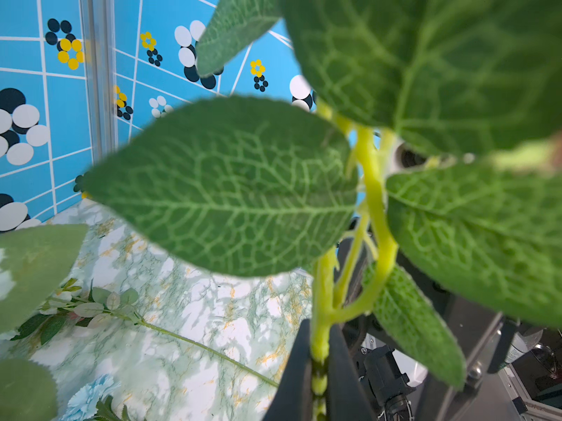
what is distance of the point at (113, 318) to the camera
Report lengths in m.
0.506
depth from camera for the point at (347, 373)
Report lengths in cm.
6.7
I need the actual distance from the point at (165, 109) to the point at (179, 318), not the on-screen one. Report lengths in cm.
45.0
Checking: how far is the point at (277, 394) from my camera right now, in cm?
6.3
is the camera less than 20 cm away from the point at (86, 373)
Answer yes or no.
no
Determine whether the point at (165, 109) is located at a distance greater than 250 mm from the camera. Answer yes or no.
yes
